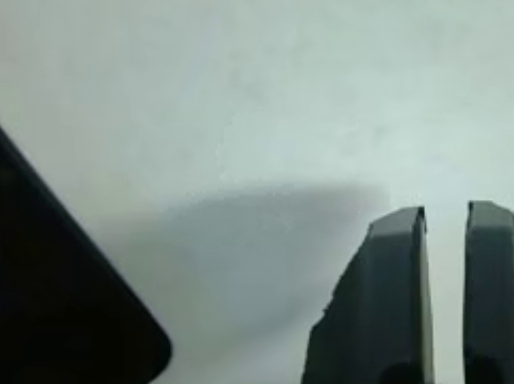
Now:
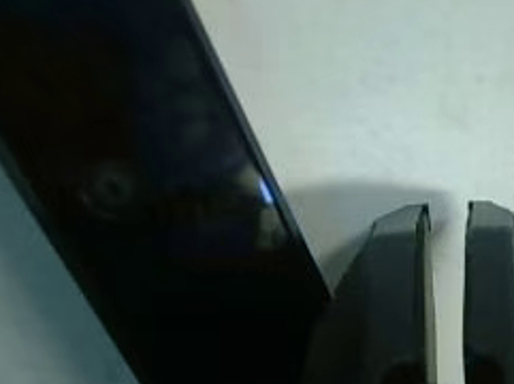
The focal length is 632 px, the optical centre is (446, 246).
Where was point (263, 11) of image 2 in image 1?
[9, 6]
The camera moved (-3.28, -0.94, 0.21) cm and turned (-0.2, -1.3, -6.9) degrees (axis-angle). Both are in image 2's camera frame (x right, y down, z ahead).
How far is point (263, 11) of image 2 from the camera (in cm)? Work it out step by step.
Same point in image 1: (9, 6)
Lens distortion: small
Corrected for the turn = (9, 6) rotated by (0.2, 1.3, 6.9) degrees = (61, -42)
Shift in x = 61 - 263 = -202 px
Pixels from centre = 61 - 446 = -385 px
Depth = (focal length * move right - pixels from centre * move ahead) / shift = (632 * (-3.28) - (-385) * 0.21) / (-202) = (-2072.96 - (-80.85)) / (-202) = -1992.11 / (-202) = 9.9 cm
